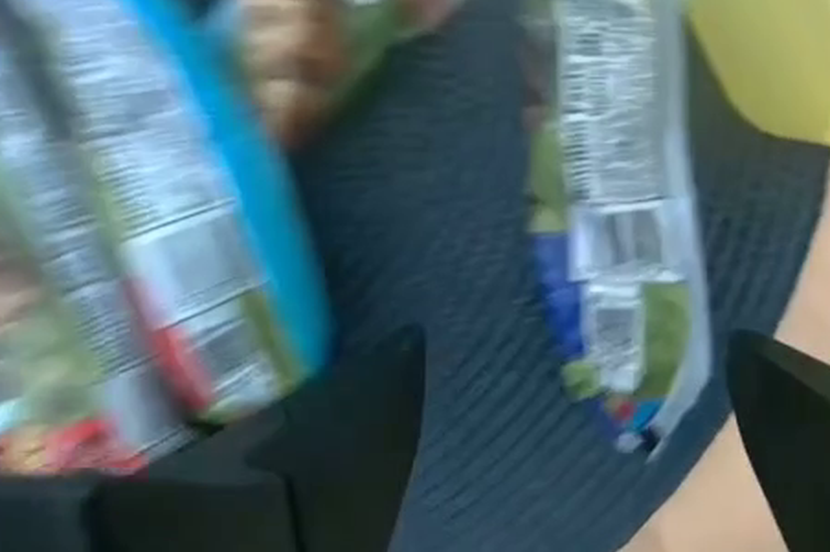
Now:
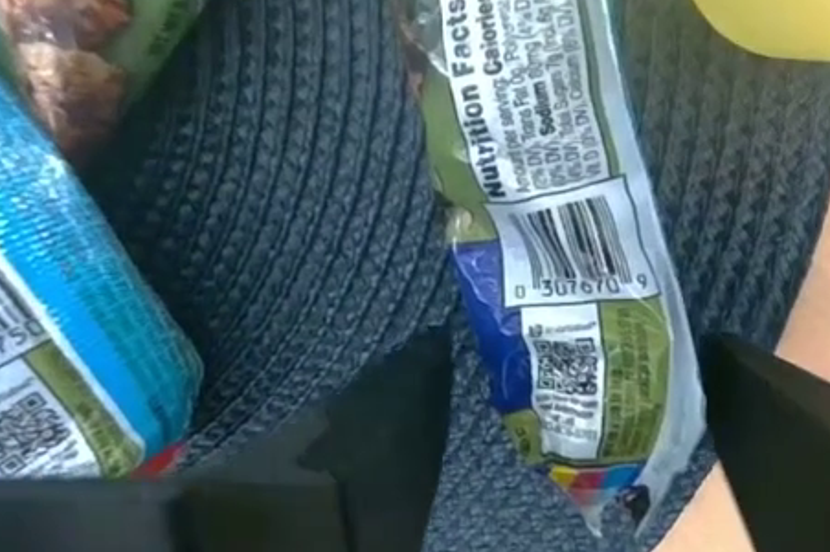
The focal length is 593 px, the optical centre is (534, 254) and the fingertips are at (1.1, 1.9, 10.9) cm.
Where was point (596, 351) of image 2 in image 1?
[636, 317]
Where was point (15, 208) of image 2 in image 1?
[247, 193]
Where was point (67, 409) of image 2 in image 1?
[257, 341]
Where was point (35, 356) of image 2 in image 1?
[242, 300]
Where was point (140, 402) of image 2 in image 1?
[303, 343]
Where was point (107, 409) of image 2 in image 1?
[284, 345]
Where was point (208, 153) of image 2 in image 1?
[371, 167]
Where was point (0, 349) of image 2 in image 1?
[222, 291]
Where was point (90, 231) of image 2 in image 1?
[291, 215]
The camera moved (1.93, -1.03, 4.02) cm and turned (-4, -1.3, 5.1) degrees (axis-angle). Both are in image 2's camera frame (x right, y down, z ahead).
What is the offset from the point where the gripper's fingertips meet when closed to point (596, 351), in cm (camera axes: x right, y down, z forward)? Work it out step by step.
In image 1: (636, 317)
Lens distortion: small
Corrected for the turn = (636, 317) rotated by (4, 1.3, -5.1) degrees = (653, 266)
Parallax in y = 266 − 351 = -85 px
Pixels from centre = 266 − 254 = 12 px
Depth = (focal length × move down − pixels from centre × move ahead) ÷ parallax = (593 × (-1.03) − 12 × 4.02) ÷ (-85) = (-610.79 − 48.24) ÷ (-85) = -659.03 ÷ (-85) = 7.8 cm
Right of the camera = (x − centre x) × depth ÷ focal length = (596 − 534) × 7.8 ÷ 593 = 0.8 cm
Down from the camera = (y − centre y) × depth ÷ focal length = (351 − 254) × 7.8 ÷ 593 = 1.3 cm
From the fingertips = (right, down, depth) − fingertips = (0.8, 1.3, 7.8) − (1.1, 1.9, 10.9) = (-0.3, -0.6, -3.1) cm
Between the fingers? maybe
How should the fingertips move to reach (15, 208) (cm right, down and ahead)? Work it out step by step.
In image 1: (247, 193)
Lens distortion: small
Corrected for the turn = (247, 193) rotated by (4, 1.3, -5.1) degrees = (255, 177)
Parallax in x = 255 − 15 = 240 px
Pixels from centre = 255 − 534 = -279 px
Depth = (focal length × move right − pixels from centre × move ahead) ÷ parallax = (593 × 1.93 − (-279) × 4.02) ÷ 240 = (1144.49 − (-1121.58)) ÷ 240 = 2266.07 ÷ 240 = 9.4 cm
Right of the camera ≈ -8.4 cm
Down from the camera ≈ -0.7 cm
From the fingertips = (right, down, depth) − fingertips = (-8.4, -0.7, 9.4) − (1.1, 1.9, 10.9) = (-9.5, -2.6, -1.5) cm
Between the fingers? no
